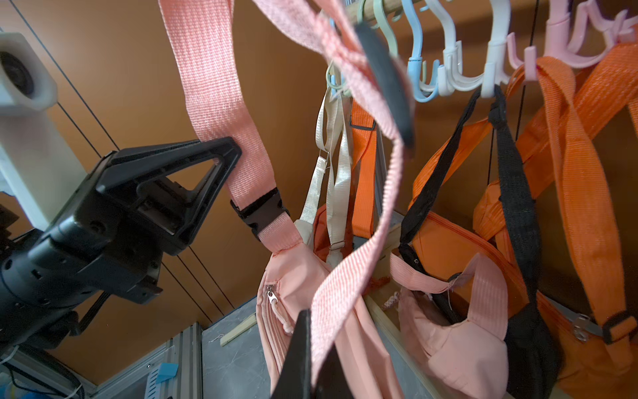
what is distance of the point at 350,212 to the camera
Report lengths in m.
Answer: ~0.471 m
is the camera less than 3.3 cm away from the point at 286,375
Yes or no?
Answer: no
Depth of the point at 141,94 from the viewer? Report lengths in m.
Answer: ~0.458 m
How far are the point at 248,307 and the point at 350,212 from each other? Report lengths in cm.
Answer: ~43.5 cm
